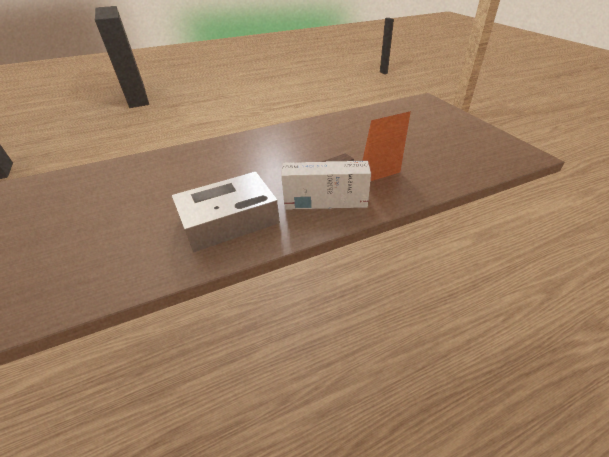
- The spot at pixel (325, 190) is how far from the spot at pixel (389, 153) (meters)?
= 0.19
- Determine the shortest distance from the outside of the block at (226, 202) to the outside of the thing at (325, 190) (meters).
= 0.03
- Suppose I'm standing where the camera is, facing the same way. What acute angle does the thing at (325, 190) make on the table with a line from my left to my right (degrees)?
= 0
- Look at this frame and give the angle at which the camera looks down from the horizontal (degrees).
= 41
